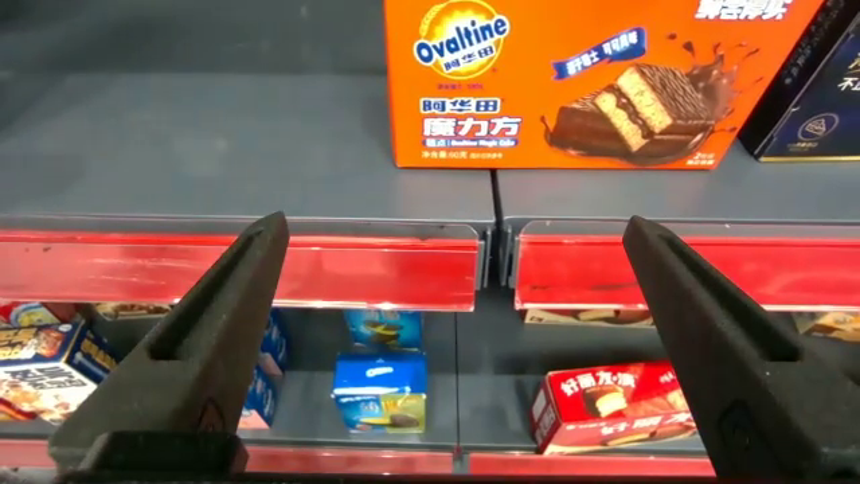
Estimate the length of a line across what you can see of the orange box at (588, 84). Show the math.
Real size: about 17.0 cm
Edge pixels: (390, 84), (767, 84)
Size in the image = 767 - 390 = 377 px
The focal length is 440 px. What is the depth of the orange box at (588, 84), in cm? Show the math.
Depth = focal length * real size / size in the image = 440 * 17.0 / 377 = 19.8 cm
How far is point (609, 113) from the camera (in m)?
0.209
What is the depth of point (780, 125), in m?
0.224
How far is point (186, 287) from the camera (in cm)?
22.9
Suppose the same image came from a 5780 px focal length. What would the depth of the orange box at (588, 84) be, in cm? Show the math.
Depth = focal length * real size / size in the image = 5780 * 17.0 / 377 = 260.6 cm
